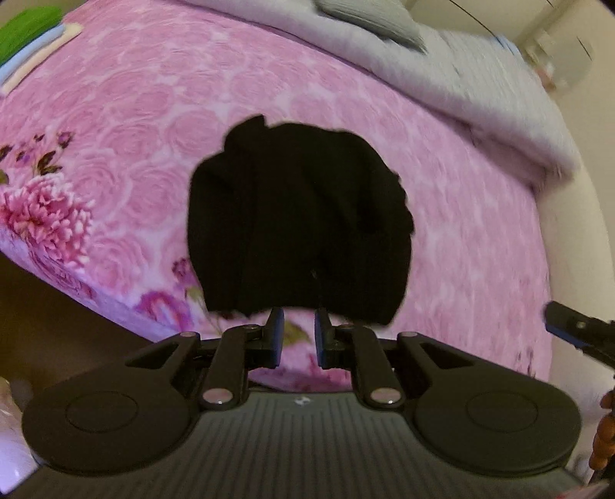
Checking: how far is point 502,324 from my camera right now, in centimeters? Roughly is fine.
roughly 60 cm
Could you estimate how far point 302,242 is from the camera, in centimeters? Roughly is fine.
roughly 46 cm
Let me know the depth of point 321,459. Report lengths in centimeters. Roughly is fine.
roughly 4 cm
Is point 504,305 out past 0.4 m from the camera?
yes
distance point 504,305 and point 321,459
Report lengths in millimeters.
roughly 814 mm
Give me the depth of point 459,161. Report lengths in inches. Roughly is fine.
roughly 31 in
